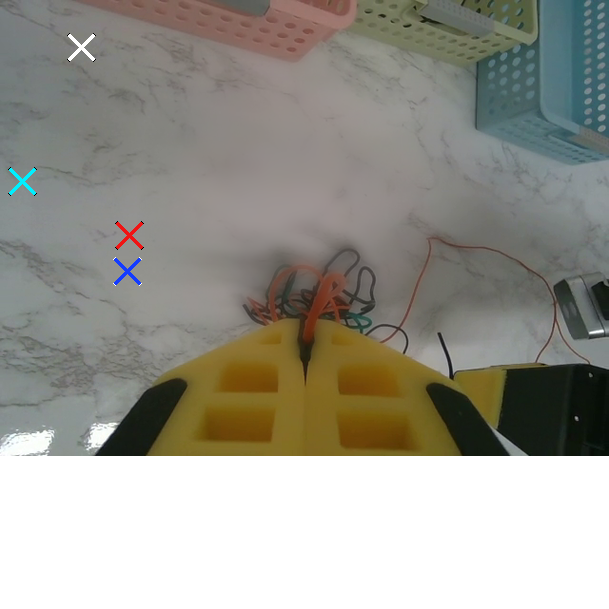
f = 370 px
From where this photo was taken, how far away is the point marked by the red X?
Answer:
0.263 m
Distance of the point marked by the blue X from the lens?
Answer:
0.260 m
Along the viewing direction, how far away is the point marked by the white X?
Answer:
0.260 m
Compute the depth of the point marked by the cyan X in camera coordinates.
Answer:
0.238 m
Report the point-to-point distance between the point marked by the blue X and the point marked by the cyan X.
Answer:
0.087 m
